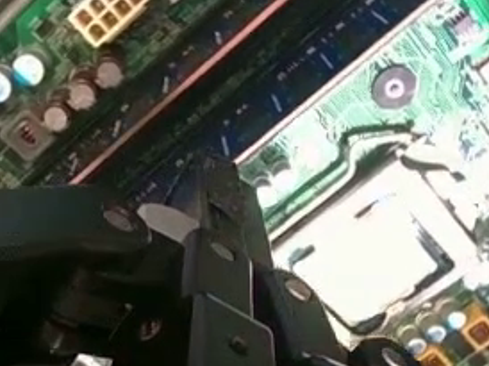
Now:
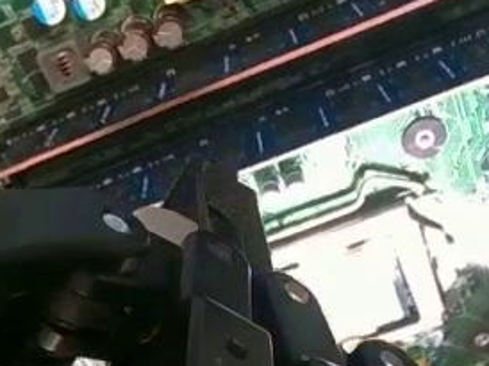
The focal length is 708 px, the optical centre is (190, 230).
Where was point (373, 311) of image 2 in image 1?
[404, 271]
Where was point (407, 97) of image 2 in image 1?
[346, 57]
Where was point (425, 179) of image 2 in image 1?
[410, 126]
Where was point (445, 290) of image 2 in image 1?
[471, 228]
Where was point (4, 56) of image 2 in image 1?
out of view
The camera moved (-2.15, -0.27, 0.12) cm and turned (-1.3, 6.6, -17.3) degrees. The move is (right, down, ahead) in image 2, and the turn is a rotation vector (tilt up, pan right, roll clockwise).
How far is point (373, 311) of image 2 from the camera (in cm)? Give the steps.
In image 1: (404, 271)
Lens distortion: small
Without the rotation = (404, 271) rotated by (1.3, -6.6, 17.3) degrees = (300, 302)
Parallax in x = 300 − 373 = -73 px
Pixels from centre = 300 − 190 = 110 px
Depth = (focal length × move right − pixels from centre × move ahead) ÷ parallax = (708 × (-2.15) − 110 × 0.12) ÷ (-73) = (-1522.2 − 13.2) ÷ (-73) = -1535.4 ÷ (-73) = 21.0 cm
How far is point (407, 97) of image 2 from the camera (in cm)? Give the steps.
In image 1: (346, 57)
Lens distortion: small
Without the rotation = (346, 57) rotated by (1.3, -6.6, 17.3) degrees = (310, 85)
Parallax in x = 310 − 407 = -97 px
Pixels from centre = 310 − 190 = 120 px
Depth = (focal length × move right − pixels from centre × move ahead) ÷ parallax = (708 × (-2.15) − 120 × 0.12) ÷ (-97) = (-1522.2 − 14.4) ÷ (-97) = -1536.6 ÷ (-97) = 15.8 cm
